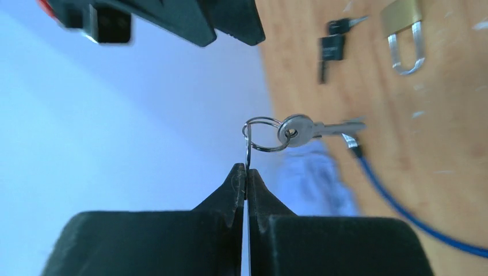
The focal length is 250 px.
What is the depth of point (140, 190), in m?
0.67
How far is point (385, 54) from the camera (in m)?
0.42
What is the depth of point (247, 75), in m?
0.86
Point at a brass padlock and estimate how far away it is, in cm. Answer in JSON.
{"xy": [400, 14], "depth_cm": 37.2}
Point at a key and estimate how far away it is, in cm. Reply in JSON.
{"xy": [339, 26], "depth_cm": 49.4}
